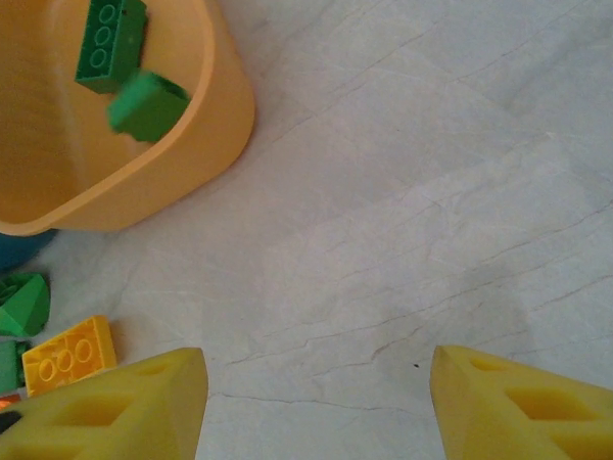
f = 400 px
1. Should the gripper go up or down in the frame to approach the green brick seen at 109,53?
Up.
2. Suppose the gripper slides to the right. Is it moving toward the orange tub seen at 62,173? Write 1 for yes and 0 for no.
0
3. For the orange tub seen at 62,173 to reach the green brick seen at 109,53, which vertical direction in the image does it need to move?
Up.
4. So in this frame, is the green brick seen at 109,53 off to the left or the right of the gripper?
Left.
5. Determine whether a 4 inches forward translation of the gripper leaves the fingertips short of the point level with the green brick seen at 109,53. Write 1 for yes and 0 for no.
1
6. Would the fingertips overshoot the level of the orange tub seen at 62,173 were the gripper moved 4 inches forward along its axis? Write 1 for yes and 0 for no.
0
